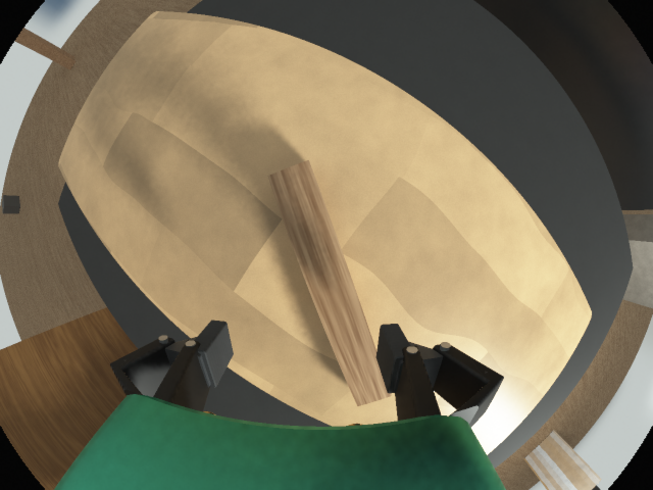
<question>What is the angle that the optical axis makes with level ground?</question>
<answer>86°.</answer>
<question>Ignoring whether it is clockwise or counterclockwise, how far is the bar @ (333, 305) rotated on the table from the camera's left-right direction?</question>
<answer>70°.</answer>
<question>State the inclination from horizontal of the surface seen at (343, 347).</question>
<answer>0°.</answer>
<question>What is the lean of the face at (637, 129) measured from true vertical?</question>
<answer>0°.</answer>
